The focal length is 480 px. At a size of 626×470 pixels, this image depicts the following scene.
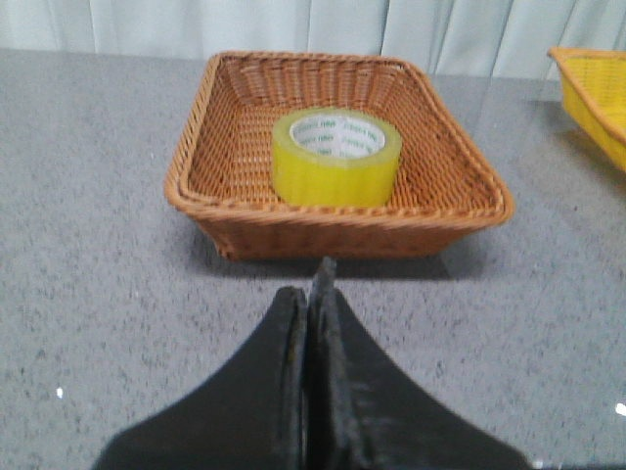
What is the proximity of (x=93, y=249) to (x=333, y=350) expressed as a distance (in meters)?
0.318

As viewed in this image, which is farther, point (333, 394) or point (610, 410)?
point (610, 410)

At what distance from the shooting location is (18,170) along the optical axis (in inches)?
17.20

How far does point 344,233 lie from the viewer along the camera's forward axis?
0.321 metres

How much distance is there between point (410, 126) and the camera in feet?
1.642

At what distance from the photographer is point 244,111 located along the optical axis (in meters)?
0.563

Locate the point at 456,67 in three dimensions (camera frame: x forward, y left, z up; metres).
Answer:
(0.777, -0.230, 0.235)

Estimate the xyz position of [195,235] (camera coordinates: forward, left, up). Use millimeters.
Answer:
(380, 94, -18)

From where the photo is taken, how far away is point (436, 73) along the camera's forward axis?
0.773 meters

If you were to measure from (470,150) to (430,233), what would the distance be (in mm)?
112

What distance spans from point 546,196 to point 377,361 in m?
0.450

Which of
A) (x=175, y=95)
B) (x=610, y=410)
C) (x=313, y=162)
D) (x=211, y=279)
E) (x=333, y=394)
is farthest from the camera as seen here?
(x=175, y=95)

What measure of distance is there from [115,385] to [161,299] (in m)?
0.066

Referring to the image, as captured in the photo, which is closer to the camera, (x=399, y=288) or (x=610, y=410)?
(x=610, y=410)

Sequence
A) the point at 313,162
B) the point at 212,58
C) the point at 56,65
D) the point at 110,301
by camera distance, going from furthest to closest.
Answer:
the point at 56,65 → the point at 212,58 → the point at 313,162 → the point at 110,301

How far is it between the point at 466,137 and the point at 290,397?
1.246 ft

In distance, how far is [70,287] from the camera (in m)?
0.324

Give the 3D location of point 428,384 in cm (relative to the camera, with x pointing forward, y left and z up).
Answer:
(28.3, -6.7, -10.0)

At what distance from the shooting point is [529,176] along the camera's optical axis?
0.505 metres

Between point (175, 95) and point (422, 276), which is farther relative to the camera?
point (175, 95)

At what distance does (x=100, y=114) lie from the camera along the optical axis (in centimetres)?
54.9

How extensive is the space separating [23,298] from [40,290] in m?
0.010

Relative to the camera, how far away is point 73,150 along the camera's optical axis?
47.6 centimetres
